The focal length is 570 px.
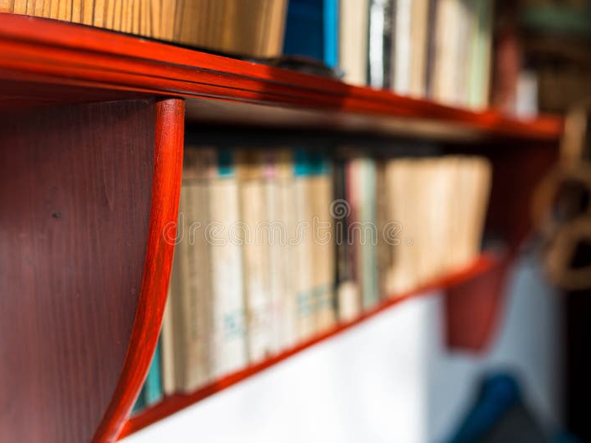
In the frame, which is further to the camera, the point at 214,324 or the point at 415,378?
the point at 415,378

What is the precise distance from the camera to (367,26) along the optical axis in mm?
745

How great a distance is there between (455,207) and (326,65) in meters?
0.57

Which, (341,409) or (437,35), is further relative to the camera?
(341,409)

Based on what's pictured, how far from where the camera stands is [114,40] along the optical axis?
1.15ft

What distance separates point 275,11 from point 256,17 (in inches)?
1.2

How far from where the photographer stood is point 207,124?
2.30 ft

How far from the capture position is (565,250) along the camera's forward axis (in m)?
1.47

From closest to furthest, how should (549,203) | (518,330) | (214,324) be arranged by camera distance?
1. (214,324)
2. (549,203)
3. (518,330)

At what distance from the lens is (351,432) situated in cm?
123

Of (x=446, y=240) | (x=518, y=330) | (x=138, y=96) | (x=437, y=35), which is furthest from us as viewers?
(x=518, y=330)

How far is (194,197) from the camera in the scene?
1.87 ft

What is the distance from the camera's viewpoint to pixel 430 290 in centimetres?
103

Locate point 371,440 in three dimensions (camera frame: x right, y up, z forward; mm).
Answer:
(174, -502, 1296)

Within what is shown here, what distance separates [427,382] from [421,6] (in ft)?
3.34

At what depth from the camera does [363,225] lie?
2.74ft

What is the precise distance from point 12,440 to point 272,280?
12.5 inches

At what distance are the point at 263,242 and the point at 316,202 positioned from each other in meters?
0.11

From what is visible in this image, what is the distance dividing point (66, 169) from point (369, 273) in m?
0.53

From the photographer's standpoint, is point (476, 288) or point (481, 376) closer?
point (476, 288)

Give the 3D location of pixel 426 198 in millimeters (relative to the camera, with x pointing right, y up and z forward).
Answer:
(233, 41, 1011)

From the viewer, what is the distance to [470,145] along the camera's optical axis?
1.33 meters

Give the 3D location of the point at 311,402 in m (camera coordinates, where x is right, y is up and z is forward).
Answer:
(0.03, -0.36, 1.12)
